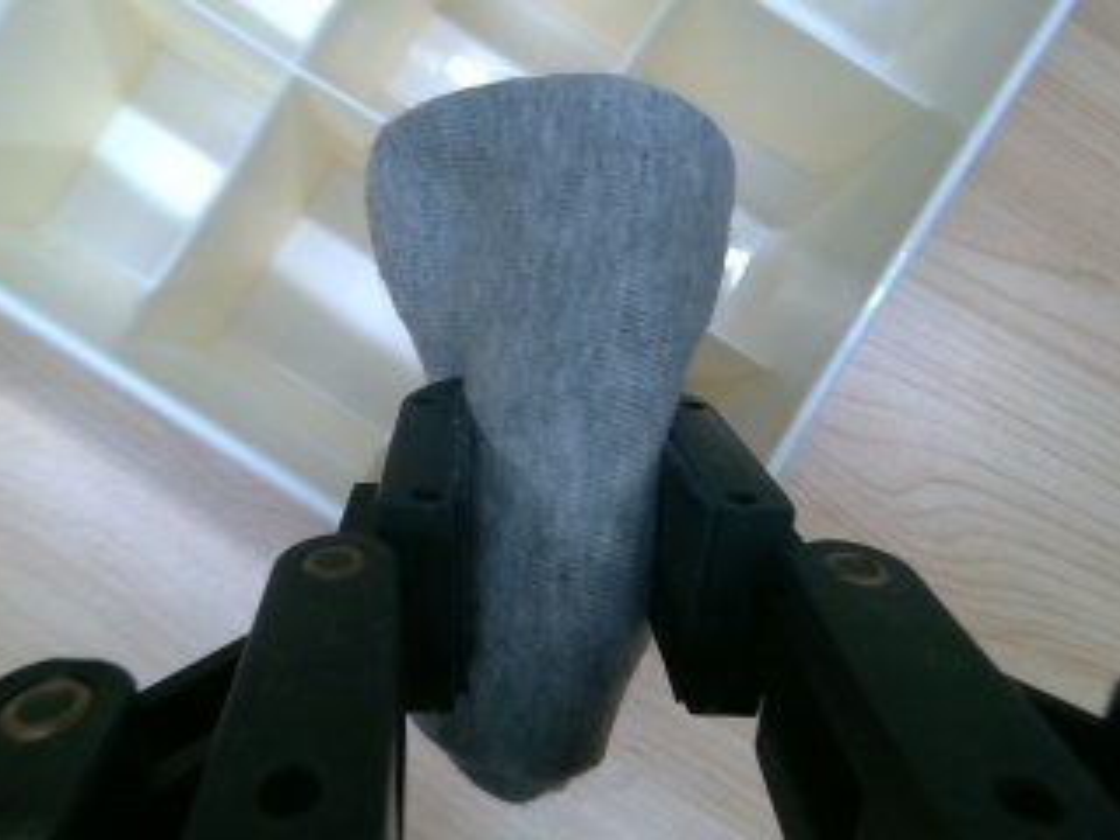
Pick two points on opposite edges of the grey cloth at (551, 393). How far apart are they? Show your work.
Real size ≈ 7.8 cm
Edge pixels: (551, 78), (551, 789)
Apparent size = 789 - 78 = 711 px
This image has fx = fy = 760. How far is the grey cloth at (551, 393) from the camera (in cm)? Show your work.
Distance from the camera = focal length × real size / apparent size = 760 × 7.8 / 711 = 8.3 cm
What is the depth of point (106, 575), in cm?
20.2
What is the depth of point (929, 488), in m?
0.204
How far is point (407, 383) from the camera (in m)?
0.201
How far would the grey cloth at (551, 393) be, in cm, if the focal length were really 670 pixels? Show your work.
Distance from the camera = focal length × real size / apparent size = 670 × 7.8 / 711 = 7.4 cm
